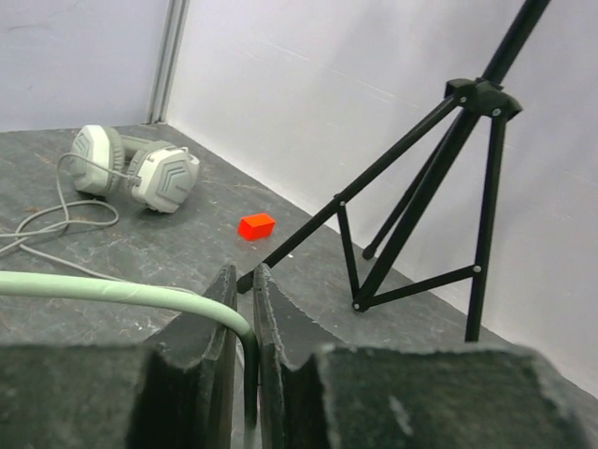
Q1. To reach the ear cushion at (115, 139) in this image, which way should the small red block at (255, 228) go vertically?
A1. up

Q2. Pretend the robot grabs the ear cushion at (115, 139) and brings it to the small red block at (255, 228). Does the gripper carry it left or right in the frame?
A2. right

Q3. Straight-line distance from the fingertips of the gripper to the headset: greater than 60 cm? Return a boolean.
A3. false

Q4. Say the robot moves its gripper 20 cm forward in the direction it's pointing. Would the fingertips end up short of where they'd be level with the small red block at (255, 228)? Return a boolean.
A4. true

